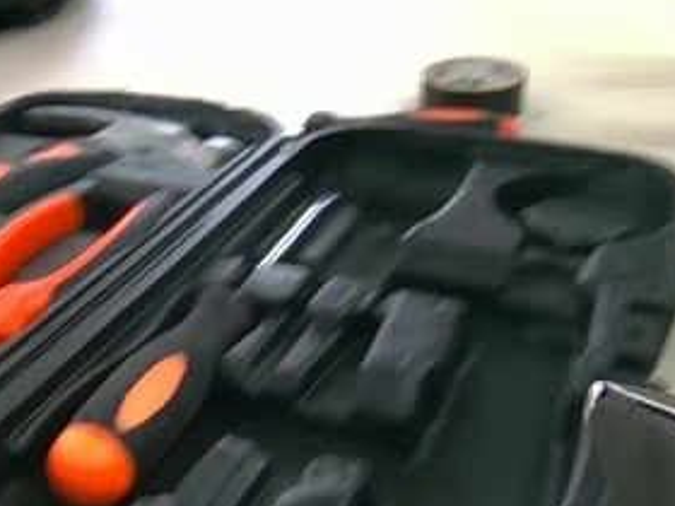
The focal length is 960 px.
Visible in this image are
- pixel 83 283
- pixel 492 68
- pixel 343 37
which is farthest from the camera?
pixel 343 37

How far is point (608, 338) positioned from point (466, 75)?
0.858 ft

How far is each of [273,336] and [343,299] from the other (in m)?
0.024

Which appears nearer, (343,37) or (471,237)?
(471,237)

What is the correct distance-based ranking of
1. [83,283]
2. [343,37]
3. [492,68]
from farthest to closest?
[343,37]
[492,68]
[83,283]

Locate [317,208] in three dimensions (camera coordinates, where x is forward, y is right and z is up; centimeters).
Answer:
(35.0, -0.8, 1.5)

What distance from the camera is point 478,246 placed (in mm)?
309

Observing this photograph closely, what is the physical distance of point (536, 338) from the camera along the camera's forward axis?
0.932ft

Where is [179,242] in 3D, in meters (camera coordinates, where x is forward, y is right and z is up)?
(0.307, -0.051, 0.003)

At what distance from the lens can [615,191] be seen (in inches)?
13.87

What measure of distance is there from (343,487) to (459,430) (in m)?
0.052

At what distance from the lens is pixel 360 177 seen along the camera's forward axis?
1.240 ft

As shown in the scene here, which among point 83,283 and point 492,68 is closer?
point 83,283

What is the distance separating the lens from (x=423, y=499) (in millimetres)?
224

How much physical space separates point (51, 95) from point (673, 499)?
15.23 inches

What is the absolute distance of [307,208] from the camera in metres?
0.353

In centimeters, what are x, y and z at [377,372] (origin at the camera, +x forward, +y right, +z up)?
(24.7, 1.0, -3.1)

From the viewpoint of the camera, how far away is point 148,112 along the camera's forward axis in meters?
0.420

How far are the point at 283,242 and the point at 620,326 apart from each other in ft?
0.376

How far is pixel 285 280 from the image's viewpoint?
287 mm

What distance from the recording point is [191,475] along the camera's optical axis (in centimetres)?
21.9

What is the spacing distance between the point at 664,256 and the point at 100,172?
198 mm
